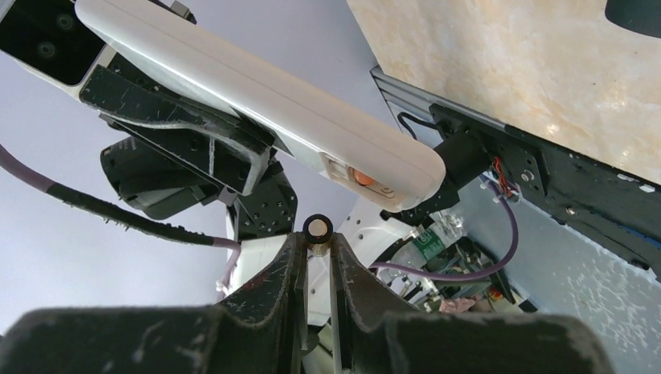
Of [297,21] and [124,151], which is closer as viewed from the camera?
[124,151]

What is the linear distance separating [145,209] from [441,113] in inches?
15.16

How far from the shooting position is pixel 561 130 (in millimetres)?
300

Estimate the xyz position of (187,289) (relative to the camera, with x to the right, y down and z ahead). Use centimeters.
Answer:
(-32.7, 23.3, 78.4)

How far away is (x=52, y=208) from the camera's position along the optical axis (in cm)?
61.3

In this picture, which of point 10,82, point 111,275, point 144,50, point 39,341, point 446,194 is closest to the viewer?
point 39,341

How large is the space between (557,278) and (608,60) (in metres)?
0.394

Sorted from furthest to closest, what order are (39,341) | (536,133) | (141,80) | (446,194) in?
(446,194) → (536,133) → (141,80) → (39,341)

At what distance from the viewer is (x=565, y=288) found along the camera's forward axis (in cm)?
50.4

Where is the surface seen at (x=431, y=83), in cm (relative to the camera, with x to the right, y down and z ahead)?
(13.8, -14.1, 47.2)

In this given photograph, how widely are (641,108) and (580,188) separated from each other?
0.122 meters

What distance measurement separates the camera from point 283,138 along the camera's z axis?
11.0cm

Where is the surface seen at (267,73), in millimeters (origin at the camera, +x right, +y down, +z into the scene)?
(-18, -33, 101)

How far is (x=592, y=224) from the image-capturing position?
339 millimetres

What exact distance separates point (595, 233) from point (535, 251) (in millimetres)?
187

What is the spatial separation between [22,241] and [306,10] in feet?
2.172

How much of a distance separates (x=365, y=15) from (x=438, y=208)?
31.0 cm

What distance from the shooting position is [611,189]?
0.290 meters

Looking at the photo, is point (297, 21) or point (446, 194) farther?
point (297, 21)

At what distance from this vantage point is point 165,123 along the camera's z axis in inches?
5.98

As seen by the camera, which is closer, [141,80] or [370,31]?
[141,80]

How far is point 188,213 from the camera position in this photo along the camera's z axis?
70.1cm

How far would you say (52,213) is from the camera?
618 millimetres
